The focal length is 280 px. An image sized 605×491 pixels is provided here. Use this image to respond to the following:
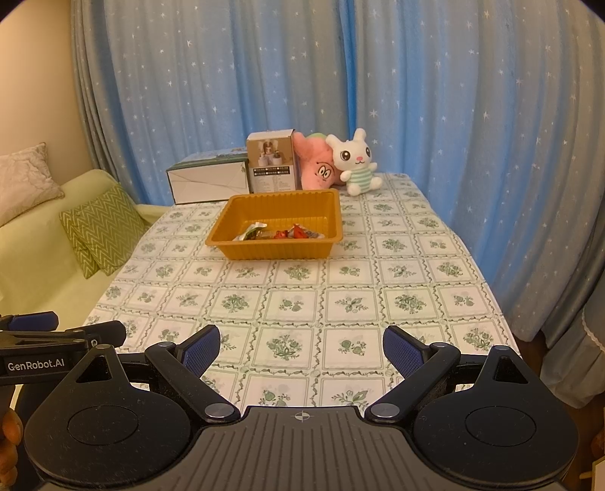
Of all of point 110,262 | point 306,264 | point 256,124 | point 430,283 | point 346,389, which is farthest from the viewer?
point 110,262

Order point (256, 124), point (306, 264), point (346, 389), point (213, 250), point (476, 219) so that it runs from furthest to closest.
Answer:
point (256, 124)
point (476, 219)
point (213, 250)
point (306, 264)
point (346, 389)

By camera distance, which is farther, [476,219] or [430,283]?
[476,219]

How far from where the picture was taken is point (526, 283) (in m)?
1.017

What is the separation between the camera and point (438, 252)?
21.97 inches

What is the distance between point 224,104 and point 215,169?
432 mm

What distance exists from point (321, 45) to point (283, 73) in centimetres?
20.9

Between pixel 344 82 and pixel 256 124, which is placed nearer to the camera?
pixel 344 82

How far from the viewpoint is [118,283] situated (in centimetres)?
55.6

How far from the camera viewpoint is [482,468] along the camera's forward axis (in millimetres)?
33

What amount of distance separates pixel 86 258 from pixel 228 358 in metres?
1.240

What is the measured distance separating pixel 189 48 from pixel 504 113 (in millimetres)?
1242

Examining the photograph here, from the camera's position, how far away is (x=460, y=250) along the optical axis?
555 millimetres

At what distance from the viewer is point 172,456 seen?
3.9cm

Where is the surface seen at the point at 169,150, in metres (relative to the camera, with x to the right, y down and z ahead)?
(-0.679, -0.568, 1.260)

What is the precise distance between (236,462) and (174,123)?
143.7 centimetres

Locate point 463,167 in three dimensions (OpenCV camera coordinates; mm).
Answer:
(604, -350, 888)

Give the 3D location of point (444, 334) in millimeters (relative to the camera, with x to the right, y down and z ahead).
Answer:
(221, 113, 389)

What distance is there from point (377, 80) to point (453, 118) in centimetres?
30.0

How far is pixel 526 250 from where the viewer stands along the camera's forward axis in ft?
3.173

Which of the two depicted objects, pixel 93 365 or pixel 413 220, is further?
pixel 413 220

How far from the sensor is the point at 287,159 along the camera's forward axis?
0.787 metres

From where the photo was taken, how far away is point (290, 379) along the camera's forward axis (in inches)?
14.26
